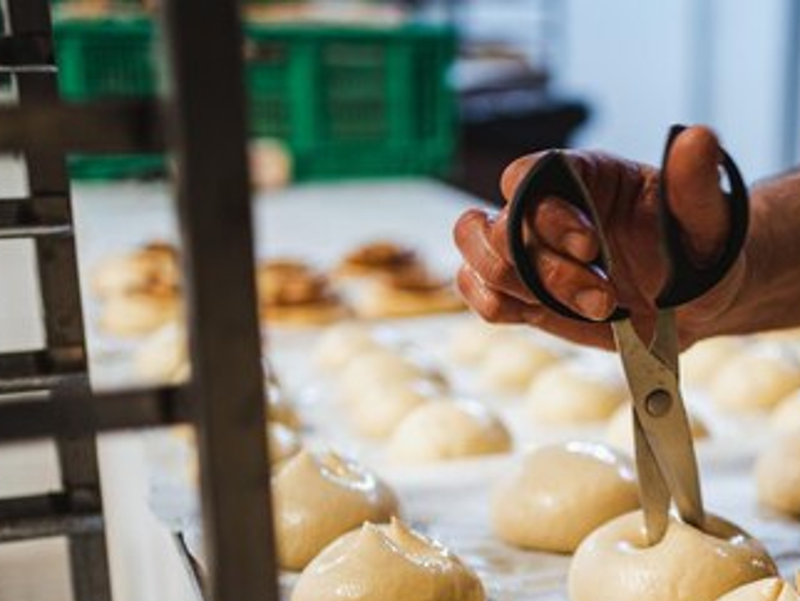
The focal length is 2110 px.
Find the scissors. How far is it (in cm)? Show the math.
Pixel: (642, 356)
Endpoints: (562, 152), (691, 525)
Apparent size = sqrt((691 - 562)**2 + (525 - 152)**2) = 395 px
True size ~ 18.5 cm
Distance = focal length * true size / apparent size = 2110 * 18.5 / 395 = 98.8 cm
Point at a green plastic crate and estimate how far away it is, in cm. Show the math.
Pixel: (294, 90)
Endpoints: (60, 70), (453, 105)
Apparent size = sqrt((453 - 60)**2 + (105 - 70)**2) = 395 px
True size ~ 48.6 cm
Distance = focal length * true size / apparent size = 2110 * 48.6 / 395 = 259.6 cm
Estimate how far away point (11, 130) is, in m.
0.639
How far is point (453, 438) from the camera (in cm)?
135.7
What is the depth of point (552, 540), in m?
1.154
